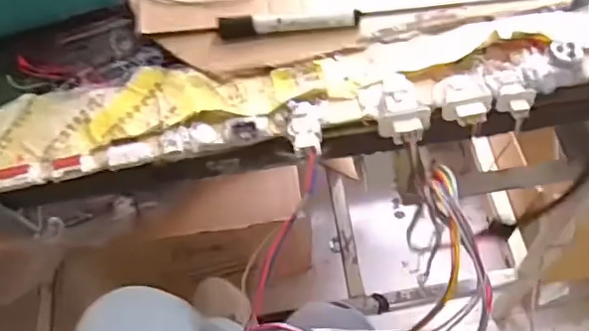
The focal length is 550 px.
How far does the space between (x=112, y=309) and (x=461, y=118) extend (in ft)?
1.15

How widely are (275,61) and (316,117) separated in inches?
3.18

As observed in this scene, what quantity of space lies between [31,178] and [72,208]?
289 mm

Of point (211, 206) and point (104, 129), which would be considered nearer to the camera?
point (104, 129)

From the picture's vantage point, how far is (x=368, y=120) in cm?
48.8

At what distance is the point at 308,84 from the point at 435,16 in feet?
0.47

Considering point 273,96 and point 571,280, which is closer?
point 273,96

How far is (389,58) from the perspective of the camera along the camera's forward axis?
501 mm

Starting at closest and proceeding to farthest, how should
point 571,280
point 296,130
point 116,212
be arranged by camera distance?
point 296,130
point 116,212
point 571,280

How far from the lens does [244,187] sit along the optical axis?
84.9cm

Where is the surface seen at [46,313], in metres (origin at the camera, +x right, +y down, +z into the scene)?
(-0.450, 0.274, 1.045)

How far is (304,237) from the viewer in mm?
1269

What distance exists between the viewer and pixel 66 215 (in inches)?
29.80

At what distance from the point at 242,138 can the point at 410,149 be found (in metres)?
0.14

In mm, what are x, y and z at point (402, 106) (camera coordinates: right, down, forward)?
(92, -49, 461)

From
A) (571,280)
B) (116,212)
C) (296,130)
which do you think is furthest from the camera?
(571,280)

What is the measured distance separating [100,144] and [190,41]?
129 mm

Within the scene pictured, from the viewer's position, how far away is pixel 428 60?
1.602 ft

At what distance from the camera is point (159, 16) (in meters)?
0.56

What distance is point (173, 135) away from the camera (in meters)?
0.49

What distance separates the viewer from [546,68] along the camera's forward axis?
0.47 meters

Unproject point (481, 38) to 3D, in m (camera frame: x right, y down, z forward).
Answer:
(0.168, -0.113, 0.489)
